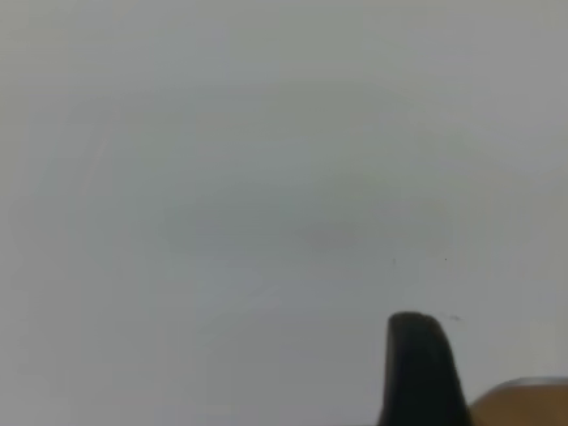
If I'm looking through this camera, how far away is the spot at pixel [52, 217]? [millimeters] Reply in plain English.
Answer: The spot at pixel [52, 217] has a depth from the camera of 520mm.
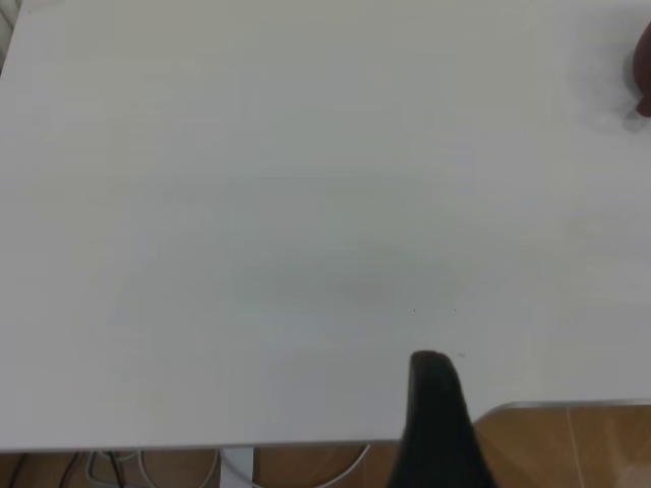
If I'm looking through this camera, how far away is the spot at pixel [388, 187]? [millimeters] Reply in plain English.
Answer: The spot at pixel [388, 187] has a depth from the camera of 548mm.
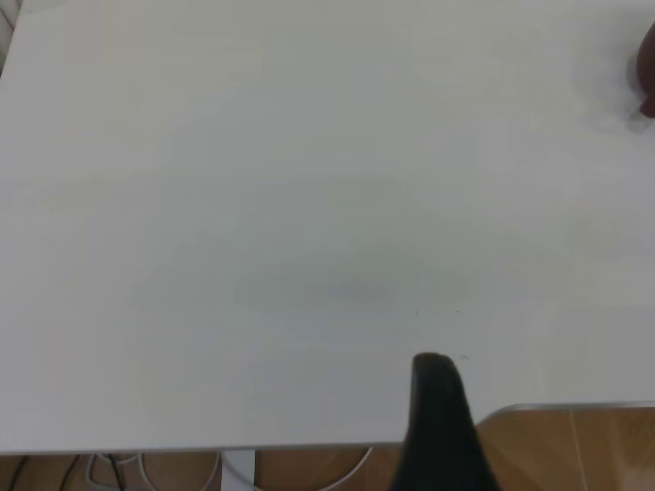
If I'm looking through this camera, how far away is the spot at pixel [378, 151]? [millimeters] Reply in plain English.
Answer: The spot at pixel [378, 151] has a depth from the camera of 565mm.
